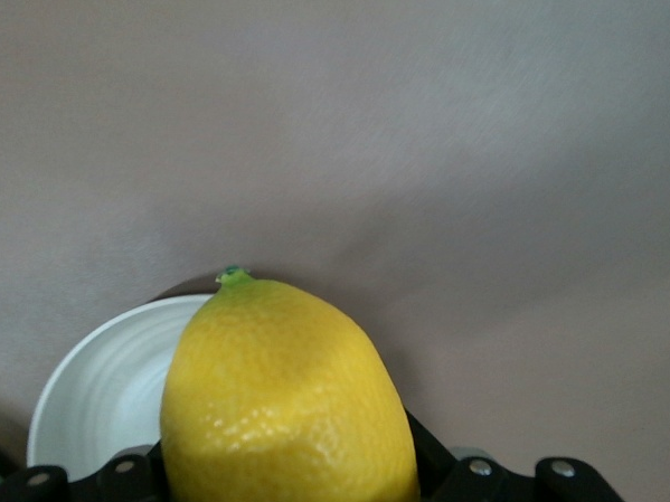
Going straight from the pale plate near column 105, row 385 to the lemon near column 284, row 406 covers 17.3 cm.
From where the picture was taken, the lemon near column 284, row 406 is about 9.5 cm away.
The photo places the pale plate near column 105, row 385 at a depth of 22.4 cm.
